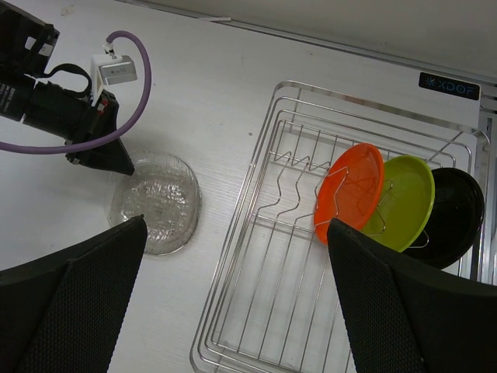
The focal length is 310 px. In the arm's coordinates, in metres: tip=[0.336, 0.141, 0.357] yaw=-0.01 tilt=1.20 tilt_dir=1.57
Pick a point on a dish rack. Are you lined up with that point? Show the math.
Dish rack: at (272, 318)
Where the gripper would land if lowered vertically: (250, 268)
Offset right in the image ≈ 0.034 m
Offset up in the image ≈ -0.074 m
Image right, in the arm's axes = (cos(yaw), sin(yaw)) = (cos(-0.01), sin(-0.01)) = (1.000, -0.010)
Image up, in the arm's axes = (-sin(yaw), cos(yaw)) = (0.010, 1.000)
Move = offset right * image right + offset up * image up = 0.034 * (1.000, -0.010) + (-0.074) * (0.010, 1.000) = (0.033, -0.074) m
Goal = tip + move = (0.336, 0.141) + (0.033, -0.074) = (0.369, 0.067) m
Length of the move = sqrt(0.033^2 + (-0.074)^2) = 0.081 m
Lined up (within 0.02 m)? 0.081 >= 0.02, so no
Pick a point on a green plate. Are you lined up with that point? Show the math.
Green plate: at (404, 210)
Where the gripper would land if lowered vertically: (250, 268)
Offset right in the image ≈ 0.200 m
Offset up in the image ≈ 0.067 m
Image right, in the arm's axes = (cos(yaw), sin(yaw)) = (cos(-0.01), sin(-0.01)) = (1.000, -0.010)
Image up, in the arm's axes = (-sin(yaw), cos(yaw)) = (0.010, 1.000)
Move = offset right * image right + offset up * image up = 0.200 * (1.000, -0.010) + 0.067 * (0.010, 1.000) = (0.201, 0.065) m
Goal = tip + move = (0.336, 0.141) + (0.201, 0.065) = (0.537, 0.206) m
Length of the move = sqrt(0.201^2 + 0.065^2) = 0.211 m
Lined up (within 0.02 m)? 0.211 >= 0.02, so no
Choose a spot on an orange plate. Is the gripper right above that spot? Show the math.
Orange plate: at (354, 179)
Where the gripper would land if lowered vertically: (250, 268)
Offset right in the image ≈ 0.146 m
Offset up in the image ≈ 0.116 m
Image right, in the arm's axes = (cos(yaw), sin(yaw)) = (cos(-0.01), sin(-0.01)) = (1.000, -0.010)
Image up, in the arm's axes = (-sin(yaw), cos(yaw)) = (0.010, 1.000)
Move = offset right * image right + offset up * image up = 0.146 * (1.000, -0.010) + 0.116 * (0.010, 1.000) = (0.147, 0.115) m
Goal = tip + move = (0.336, 0.141) + (0.147, 0.115) = (0.483, 0.256) m
Length of the move = sqrt(0.147^2 + 0.115^2) = 0.187 m
Lined up (within 0.02 m)? 0.187 >= 0.02, so no
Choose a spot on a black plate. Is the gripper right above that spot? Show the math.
Black plate: at (456, 217)
Where the gripper would land if lowered vertically: (250, 268)
Offset right in the image ≈ 0.257 m
Offset up in the image ≈ 0.055 m
Image right, in the arm's axes = (cos(yaw), sin(yaw)) = (cos(-0.01), sin(-0.01)) = (1.000, -0.010)
Image up, in the arm's axes = (-sin(yaw), cos(yaw)) = (0.010, 1.000)
Move = offset right * image right + offset up * image up = 0.257 * (1.000, -0.010) + 0.055 * (0.010, 1.000) = (0.258, 0.052) m
Goal = tip + move = (0.336, 0.141) + (0.258, 0.052) = (0.594, 0.193) m
Length of the move = sqrt(0.258^2 + 0.052^2) = 0.263 m
Lined up (within 0.02 m)? 0.263 >= 0.02, so no
